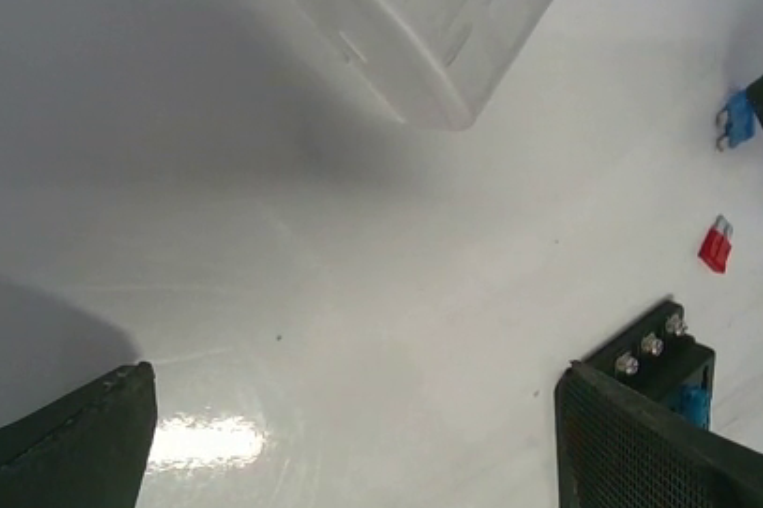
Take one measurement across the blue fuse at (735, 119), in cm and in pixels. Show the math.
Actual size ≈ 2.0 cm
Opposite edges: (735, 92), (735, 147)
Apparent size = 147 − 92 = 55 px
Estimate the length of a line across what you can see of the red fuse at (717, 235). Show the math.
Actual size ≈ 2.2 cm
Opposite edges: (711, 269), (722, 216)
Apparent size = √((722 − 711)² + (269 − 216)²) = 54 px
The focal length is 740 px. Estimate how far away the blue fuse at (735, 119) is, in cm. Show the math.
Distance = focal length × actual size / apparent size = 740 × 2.0 / 55 = 26.9 cm
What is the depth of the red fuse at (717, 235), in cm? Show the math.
Distance = focal length × actual size / apparent size = 740 × 2.2 / 54 = 30.1 cm
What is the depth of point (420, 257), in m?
0.192
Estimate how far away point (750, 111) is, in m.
0.273
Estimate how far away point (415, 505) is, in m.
0.222
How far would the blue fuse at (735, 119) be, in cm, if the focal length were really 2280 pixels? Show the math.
Distance = focal length × actual size / apparent size = 2280 × 2.0 / 55 = 82.9 cm
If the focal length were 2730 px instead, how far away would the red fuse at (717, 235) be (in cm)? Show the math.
Distance = focal length × actual size / apparent size = 2730 × 2.2 / 54 = 111.2 cm
